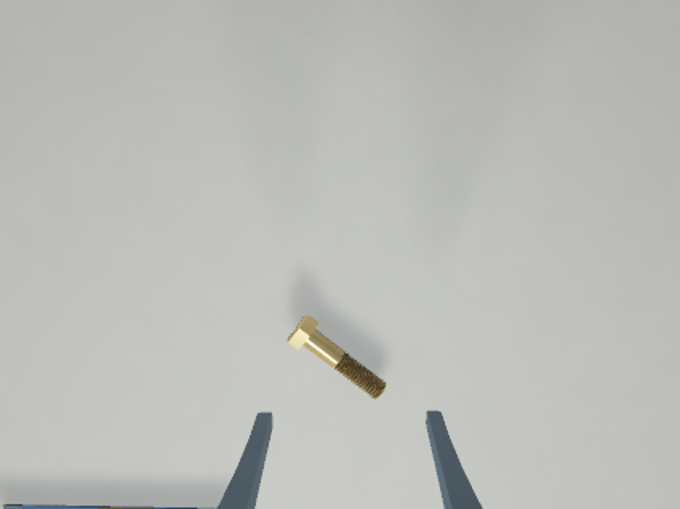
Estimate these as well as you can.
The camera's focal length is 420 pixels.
Question: Estimate the distance from the camera to the bolt at (335, 357). [centimeters]
Answer: 18.8 cm

Question: Estimate the distance from the camera to the point at (436, 261). [centimeters]
Answer: 18.3 cm

Question: Estimate the distance from the camera to the point at (380, 165). [centimeters]
Answer: 17.9 cm

Question: Estimate the distance from the camera to the point at (375, 383). [centimeters]
Answer: 19.0 cm

Question: Estimate the distance from the camera to the point at (506, 284). [centimeters]
Answer: 18.1 cm

Question: Estimate the distance from the camera to the point at (618, 172). [centimeters]
Answer: 16.4 cm

Question: Tell me the distance from the camera to the point at (564, 384). [centimeters]
Answer: 18.6 cm

Question: need distance the point at (380, 165) to the bolt at (335, 357)
[centimeters]
Answer: 8.8 cm

